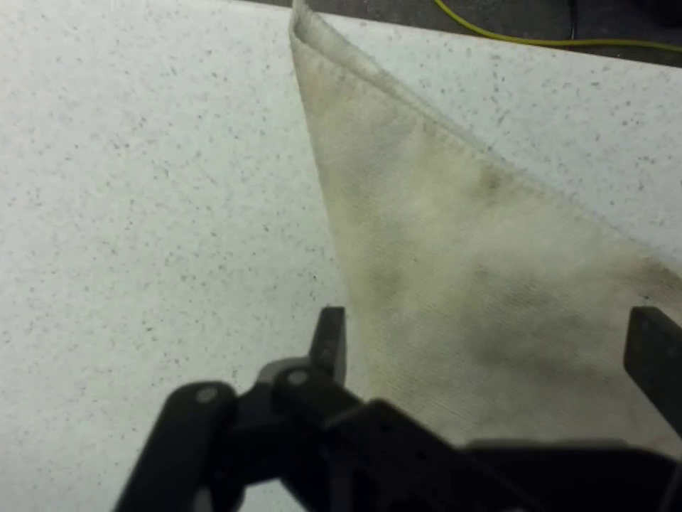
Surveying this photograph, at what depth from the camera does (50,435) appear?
31.1 centimetres

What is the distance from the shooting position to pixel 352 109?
0.722 ft

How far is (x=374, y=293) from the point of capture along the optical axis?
251mm

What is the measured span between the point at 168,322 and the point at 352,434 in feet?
0.68

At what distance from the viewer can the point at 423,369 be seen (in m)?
0.26

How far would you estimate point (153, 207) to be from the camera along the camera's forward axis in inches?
10.25

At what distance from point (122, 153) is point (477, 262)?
0.574 ft

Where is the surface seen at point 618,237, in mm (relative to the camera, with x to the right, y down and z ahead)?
(124, -8, 223)

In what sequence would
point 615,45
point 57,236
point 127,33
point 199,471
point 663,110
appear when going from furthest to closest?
point 615,45 → point 57,236 → point 127,33 → point 663,110 → point 199,471

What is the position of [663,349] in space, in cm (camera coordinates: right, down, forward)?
(8.6, 2.5, 13.2)

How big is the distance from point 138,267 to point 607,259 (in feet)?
0.74

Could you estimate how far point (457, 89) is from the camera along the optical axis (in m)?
0.22

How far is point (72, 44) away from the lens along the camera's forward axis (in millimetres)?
246

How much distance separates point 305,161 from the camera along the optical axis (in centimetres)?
24.0

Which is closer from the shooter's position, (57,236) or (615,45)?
(57,236)

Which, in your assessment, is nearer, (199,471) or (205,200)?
(199,471)

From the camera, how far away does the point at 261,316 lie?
0.27 metres

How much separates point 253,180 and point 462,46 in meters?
0.11

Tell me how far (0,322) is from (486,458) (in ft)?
0.96

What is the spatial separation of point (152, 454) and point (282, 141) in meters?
0.17

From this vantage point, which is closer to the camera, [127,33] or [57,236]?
[127,33]

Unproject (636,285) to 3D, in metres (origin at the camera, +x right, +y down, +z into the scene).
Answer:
(0.134, 0.013, 0.227)

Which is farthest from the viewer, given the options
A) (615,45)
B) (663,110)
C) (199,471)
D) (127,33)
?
(615,45)
